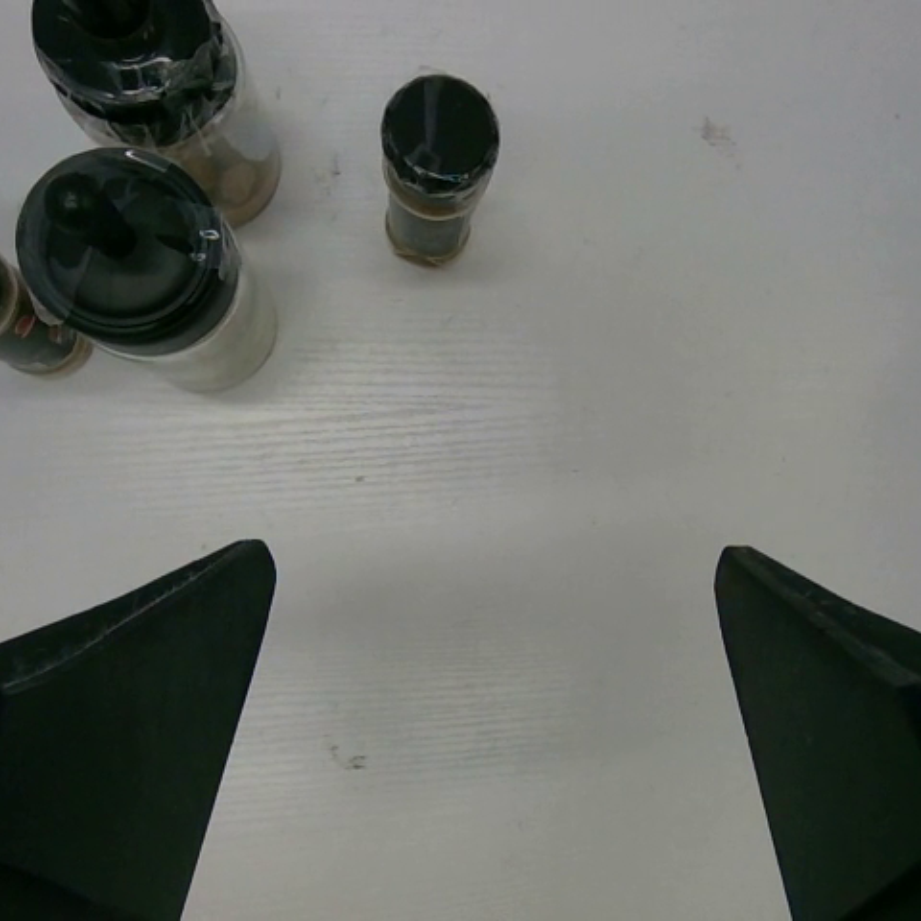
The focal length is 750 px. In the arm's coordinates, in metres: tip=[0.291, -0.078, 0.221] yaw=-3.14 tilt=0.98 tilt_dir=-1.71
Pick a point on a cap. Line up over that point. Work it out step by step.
Cap: at (127, 250)
Spot straight below the gripper: (425, 542)
Offset right in the image ≈ -0.100 m
Offset up in the image ≈ 0.090 m
Image right, in the arm's axes = (cos(yaw), sin(yaw)) = (cos(-3.14), sin(-3.14)) = (-1.000, -0.002)
Image up, in the arm's axes = (-sin(yaw), cos(yaw)) = (0.002, -1.000)
Move = offset right × image right + offset up × image up = -0.100 × (-1.000, -0.002) + 0.090 × (0.002, -1.000) = (0.100, -0.090) m
Target = tip + move = (0.291, -0.078) + (0.100, -0.090) = (0.391, -0.168) m
Distance to move = √(0.100² + (-0.090)²) = 0.135 m
Lined up before the move (within 0.02 m)? 0.135 ≥ 0.02, so no
